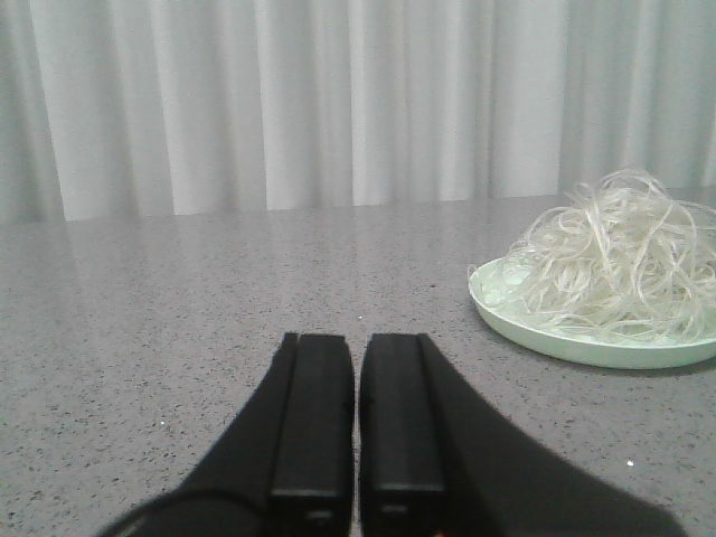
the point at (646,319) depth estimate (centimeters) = 35.0
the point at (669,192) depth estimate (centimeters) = 80.0
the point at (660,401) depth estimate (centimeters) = 29.8
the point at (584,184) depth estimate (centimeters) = 84.4
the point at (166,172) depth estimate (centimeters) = 78.9
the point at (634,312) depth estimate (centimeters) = 35.1
